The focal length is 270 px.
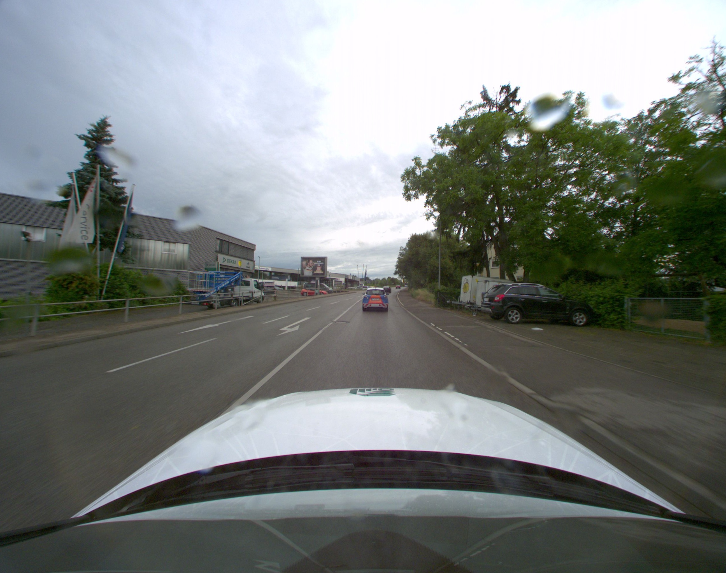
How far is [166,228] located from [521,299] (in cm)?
2681

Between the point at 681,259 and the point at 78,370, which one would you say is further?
the point at 681,259

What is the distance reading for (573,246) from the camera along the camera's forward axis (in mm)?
17527

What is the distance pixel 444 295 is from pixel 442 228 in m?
6.43

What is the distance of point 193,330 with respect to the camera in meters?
9.26

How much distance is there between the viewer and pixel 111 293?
15.9 metres

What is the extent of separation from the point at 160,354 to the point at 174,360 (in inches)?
32.9

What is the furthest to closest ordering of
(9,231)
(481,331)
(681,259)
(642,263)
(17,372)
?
(9,231) > (642,263) > (681,259) > (481,331) > (17,372)

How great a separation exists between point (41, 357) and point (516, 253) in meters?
22.9

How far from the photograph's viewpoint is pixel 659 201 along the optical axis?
42.1 feet

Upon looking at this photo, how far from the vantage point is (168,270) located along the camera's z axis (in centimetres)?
2309

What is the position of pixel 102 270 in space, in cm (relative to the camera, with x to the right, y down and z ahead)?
(-1537, -84, 1571)

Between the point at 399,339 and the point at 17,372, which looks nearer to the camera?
the point at 17,372

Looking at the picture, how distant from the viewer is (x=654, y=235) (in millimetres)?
11355

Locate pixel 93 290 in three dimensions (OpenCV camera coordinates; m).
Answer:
(-14.82, 0.32, 14.67)

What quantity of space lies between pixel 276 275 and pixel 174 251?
159 ft

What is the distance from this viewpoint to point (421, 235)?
142 ft

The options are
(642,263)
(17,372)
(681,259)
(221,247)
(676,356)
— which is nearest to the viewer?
(17,372)

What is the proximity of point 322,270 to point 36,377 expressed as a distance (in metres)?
33.9

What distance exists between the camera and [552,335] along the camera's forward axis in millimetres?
8504

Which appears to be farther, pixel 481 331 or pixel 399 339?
pixel 481 331

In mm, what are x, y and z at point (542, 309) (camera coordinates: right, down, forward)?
(7325, 1027, 11402)

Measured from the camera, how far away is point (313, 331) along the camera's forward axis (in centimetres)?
939
